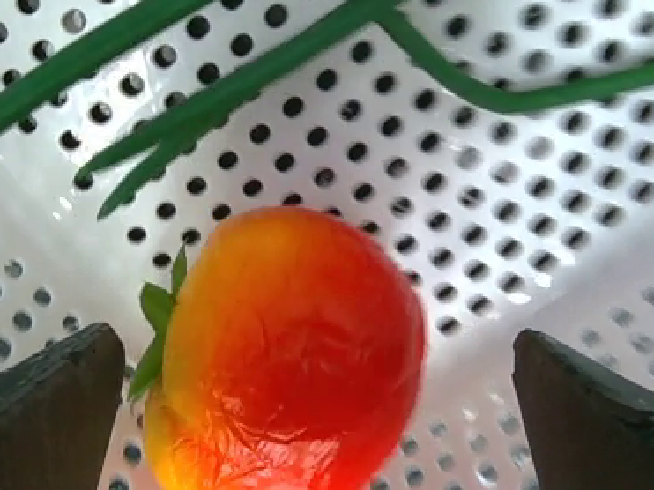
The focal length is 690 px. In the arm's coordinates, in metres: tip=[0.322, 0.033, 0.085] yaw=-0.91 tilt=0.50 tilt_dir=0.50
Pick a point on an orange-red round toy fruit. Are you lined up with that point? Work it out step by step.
Orange-red round toy fruit: pixel (282, 397)
Spot straight below the gripper: (321, 342)
Offset right in the image ≈ -0.009 m
Offset up in the image ≈ -0.011 m
Image right, in the arm's axes = (cos(yaw), sin(yaw)) = (cos(-0.91), sin(-0.91)) = (0.614, -0.790)
Image up, in the arm's axes = (-sin(yaw), cos(yaw)) = (0.790, 0.614)
Move = offset right · image right + offset up · image up = -0.009 · (0.614, -0.790) + (-0.011) · (0.790, 0.614) = (-0.014, 0.000) m
New position = tip + move = (0.322, 0.033) + (-0.014, 0.000) = (0.308, 0.033) m
Length of the move = √((-0.014)² + 0.000²) = 0.014 m
Lined up (within 0.02 m)? 0.014 < 0.02, so yes
